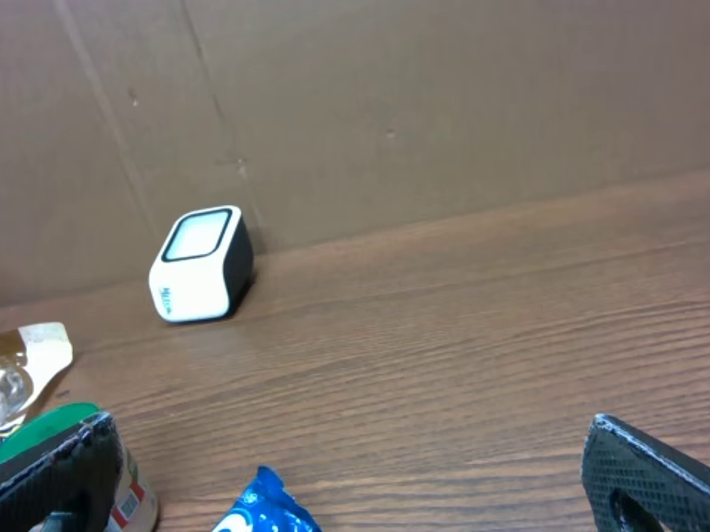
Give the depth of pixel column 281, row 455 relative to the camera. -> 33.1 cm
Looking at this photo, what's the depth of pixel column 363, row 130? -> 57.8 cm
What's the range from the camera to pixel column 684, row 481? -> 6.8 cm
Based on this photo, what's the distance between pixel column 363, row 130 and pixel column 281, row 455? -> 39.0 cm
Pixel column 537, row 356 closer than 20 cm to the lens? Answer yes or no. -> no
